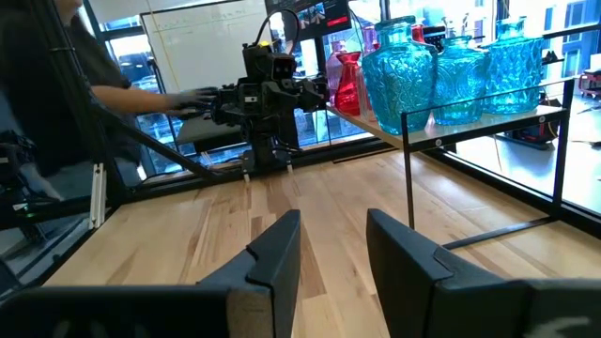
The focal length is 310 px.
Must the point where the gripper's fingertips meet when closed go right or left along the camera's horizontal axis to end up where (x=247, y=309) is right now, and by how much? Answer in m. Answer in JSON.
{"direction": "left", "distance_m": 0.018}

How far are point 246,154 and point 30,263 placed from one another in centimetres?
261.5

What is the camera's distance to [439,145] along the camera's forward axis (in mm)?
334

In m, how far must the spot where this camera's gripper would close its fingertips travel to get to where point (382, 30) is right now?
0.309

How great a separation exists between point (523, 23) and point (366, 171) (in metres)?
0.386

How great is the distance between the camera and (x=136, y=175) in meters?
0.788

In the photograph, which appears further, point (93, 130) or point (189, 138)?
point (189, 138)

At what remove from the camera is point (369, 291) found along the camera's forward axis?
336 mm

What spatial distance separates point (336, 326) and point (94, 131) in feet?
2.180

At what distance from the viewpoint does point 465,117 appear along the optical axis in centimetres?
35.6

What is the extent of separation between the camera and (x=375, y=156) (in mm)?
762

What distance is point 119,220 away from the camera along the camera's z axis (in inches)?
25.41

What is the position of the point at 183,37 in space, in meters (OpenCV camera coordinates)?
(-1.215, -1.312, 3.005)

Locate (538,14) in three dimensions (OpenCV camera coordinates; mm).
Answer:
(2049, -1369, 2668)

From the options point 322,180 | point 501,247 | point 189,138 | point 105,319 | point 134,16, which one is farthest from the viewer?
point 134,16

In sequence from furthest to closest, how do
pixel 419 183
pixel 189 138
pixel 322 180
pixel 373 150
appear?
pixel 189 138 → pixel 373 150 → pixel 322 180 → pixel 419 183

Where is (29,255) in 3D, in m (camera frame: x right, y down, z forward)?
(-2.259, 0.704, 2.466)

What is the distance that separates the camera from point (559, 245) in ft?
1.158

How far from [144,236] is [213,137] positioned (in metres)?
0.572

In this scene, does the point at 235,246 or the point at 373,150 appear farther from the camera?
the point at 373,150

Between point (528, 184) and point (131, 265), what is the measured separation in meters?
0.622

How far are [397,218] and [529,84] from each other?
24.2cm

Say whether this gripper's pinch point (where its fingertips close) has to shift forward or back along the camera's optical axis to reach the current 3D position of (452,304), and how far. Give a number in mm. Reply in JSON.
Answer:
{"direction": "back", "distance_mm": 54}

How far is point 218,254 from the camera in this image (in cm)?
45.7

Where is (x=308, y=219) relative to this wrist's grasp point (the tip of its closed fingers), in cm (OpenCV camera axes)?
(-0.7, 6.5, 40.5)

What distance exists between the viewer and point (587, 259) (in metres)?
0.326
